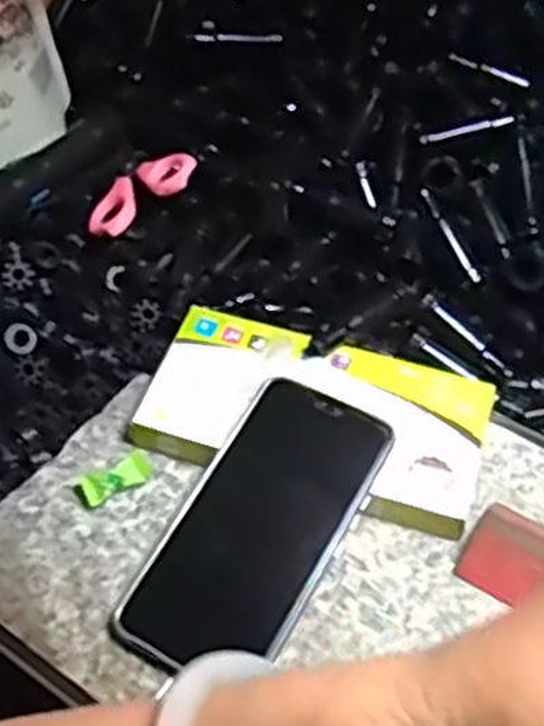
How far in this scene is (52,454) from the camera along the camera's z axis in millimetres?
523

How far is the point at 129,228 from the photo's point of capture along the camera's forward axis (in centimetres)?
60.3

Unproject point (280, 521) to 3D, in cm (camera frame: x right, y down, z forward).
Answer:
(0.4, 7.6, 46.3)

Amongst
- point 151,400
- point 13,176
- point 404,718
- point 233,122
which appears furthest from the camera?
point 233,122

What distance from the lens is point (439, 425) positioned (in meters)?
0.519

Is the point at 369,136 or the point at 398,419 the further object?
the point at 369,136

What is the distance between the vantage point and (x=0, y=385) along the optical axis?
552 mm

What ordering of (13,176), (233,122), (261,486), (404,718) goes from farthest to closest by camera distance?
(233,122), (13,176), (261,486), (404,718)

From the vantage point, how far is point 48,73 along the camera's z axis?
2.079 ft

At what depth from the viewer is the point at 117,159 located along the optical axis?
63.6 centimetres

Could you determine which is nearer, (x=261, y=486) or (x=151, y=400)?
(x=261, y=486)

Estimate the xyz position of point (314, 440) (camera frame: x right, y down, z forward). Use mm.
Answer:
(21, 39, 487)

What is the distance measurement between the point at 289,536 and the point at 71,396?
17.9 cm

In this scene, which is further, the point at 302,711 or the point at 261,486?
the point at 261,486

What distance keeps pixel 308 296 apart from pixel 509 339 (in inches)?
4.87

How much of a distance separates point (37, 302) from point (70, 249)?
0.128 ft

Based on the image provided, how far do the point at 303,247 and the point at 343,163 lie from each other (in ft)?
0.235

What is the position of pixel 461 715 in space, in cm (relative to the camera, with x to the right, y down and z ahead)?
(3.9, 7.2, 20.1)

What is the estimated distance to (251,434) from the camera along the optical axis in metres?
0.495

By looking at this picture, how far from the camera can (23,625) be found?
1.473 feet

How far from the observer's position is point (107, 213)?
60.1 centimetres

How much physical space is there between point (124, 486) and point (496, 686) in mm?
324

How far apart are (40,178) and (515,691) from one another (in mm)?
478
